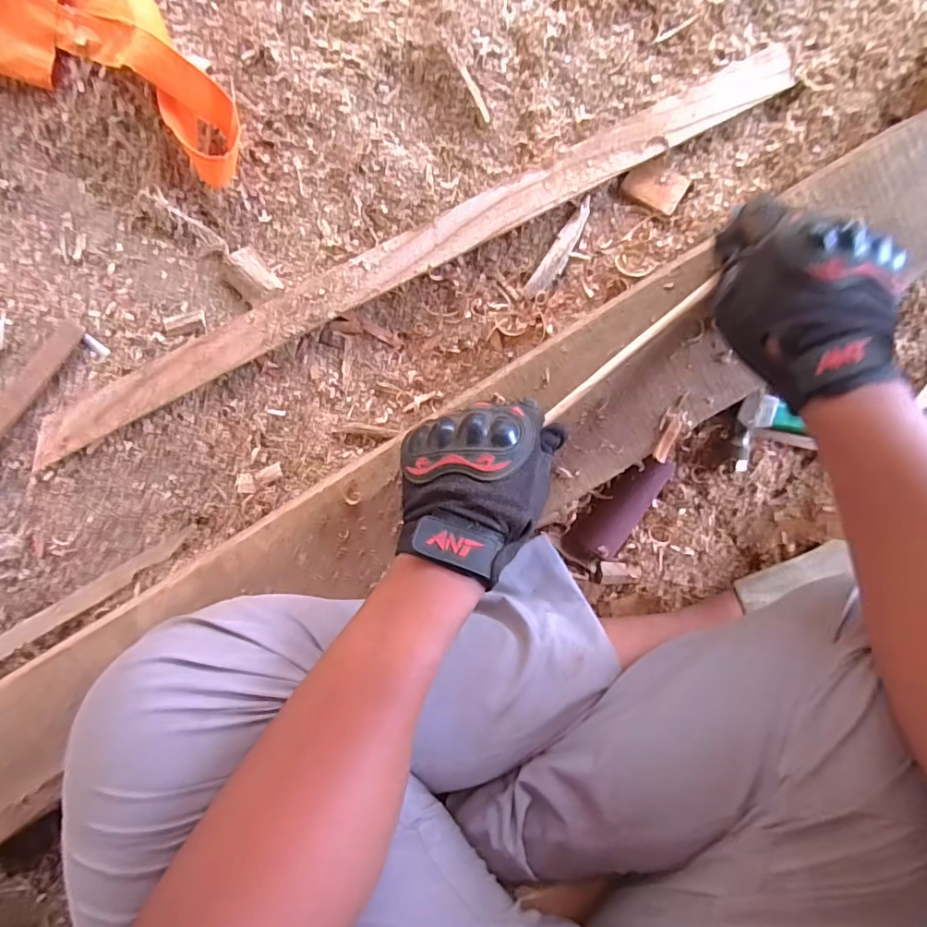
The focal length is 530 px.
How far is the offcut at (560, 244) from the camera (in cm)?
46.9
